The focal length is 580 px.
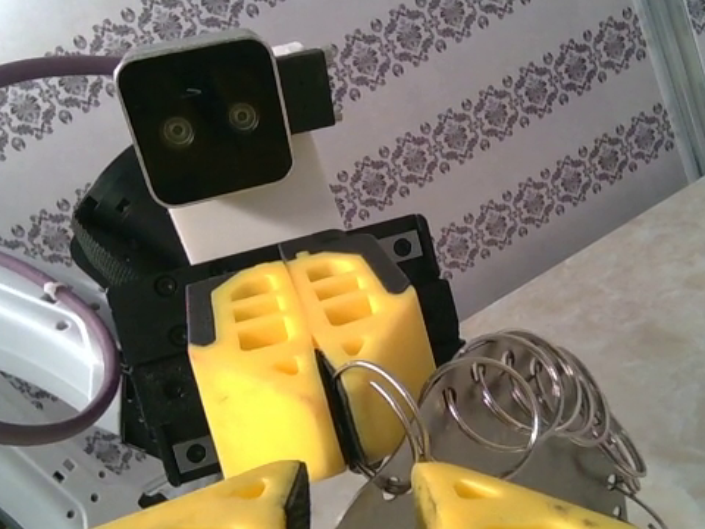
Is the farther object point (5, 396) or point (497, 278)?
point (497, 278)

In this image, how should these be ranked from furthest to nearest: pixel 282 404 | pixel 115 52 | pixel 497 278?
1. pixel 497 278
2. pixel 115 52
3. pixel 282 404

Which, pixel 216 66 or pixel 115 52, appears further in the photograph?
pixel 115 52

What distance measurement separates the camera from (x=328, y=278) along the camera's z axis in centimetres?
13.9

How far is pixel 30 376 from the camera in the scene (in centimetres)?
30.8

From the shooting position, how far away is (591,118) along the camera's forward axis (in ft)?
2.495

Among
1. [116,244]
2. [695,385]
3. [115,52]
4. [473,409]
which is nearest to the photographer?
[473,409]

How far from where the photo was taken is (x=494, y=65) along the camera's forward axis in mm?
718

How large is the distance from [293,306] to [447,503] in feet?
0.210

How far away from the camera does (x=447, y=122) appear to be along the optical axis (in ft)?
2.385

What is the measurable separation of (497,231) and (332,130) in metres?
0.260

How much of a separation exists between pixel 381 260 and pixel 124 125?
0.600 meters

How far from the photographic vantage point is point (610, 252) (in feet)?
2.338

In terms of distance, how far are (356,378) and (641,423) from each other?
0.446 metres

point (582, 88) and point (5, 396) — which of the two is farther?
point (582, 88)

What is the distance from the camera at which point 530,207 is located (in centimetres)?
77.9

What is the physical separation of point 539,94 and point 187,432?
0.688m

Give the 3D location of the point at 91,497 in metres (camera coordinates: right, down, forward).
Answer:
(-0.193, 0.173, 0.426)

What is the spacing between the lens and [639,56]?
0.749 metres

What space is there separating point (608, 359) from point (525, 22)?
42.3 centimetres

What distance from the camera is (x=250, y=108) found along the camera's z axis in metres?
0.160

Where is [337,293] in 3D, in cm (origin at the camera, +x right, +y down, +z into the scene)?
(-0.4, 0.7, 13.7)

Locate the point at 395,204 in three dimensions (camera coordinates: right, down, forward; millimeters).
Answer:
(56, -76, 743)
